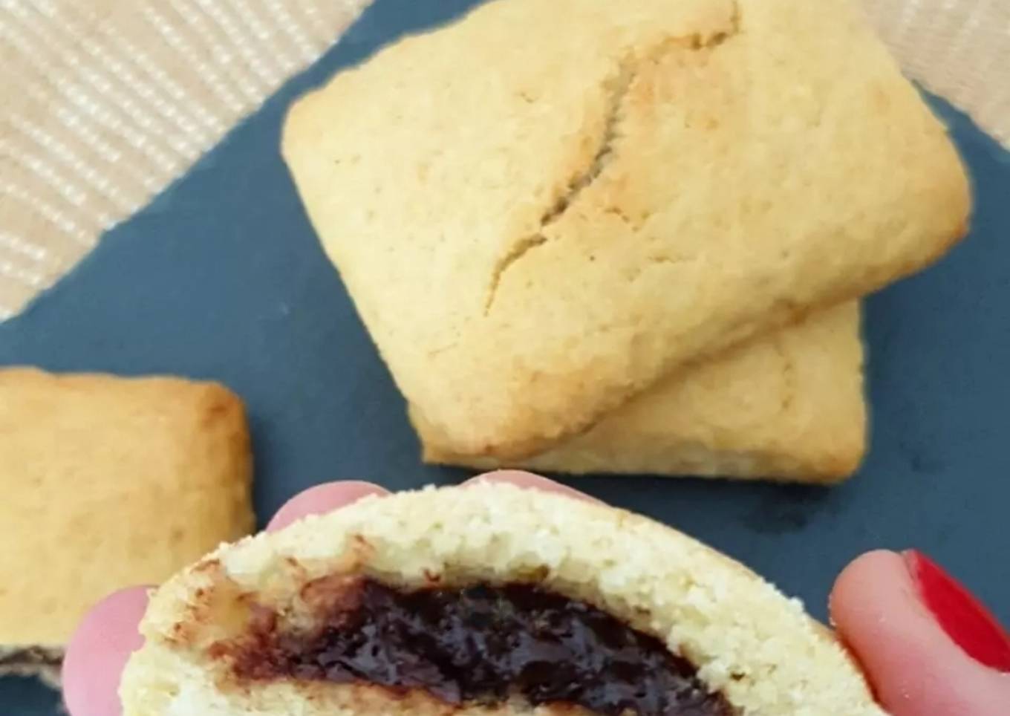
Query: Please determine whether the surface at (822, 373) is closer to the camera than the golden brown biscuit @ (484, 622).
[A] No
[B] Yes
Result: A
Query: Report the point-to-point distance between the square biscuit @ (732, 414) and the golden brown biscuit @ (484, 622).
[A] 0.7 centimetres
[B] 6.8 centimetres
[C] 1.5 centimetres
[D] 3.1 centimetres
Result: B
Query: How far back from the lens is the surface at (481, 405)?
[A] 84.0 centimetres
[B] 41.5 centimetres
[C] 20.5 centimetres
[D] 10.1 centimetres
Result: C
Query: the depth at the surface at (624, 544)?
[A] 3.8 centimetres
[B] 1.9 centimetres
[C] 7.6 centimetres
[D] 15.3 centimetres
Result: D
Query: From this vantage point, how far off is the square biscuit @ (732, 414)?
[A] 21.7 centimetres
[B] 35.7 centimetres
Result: A
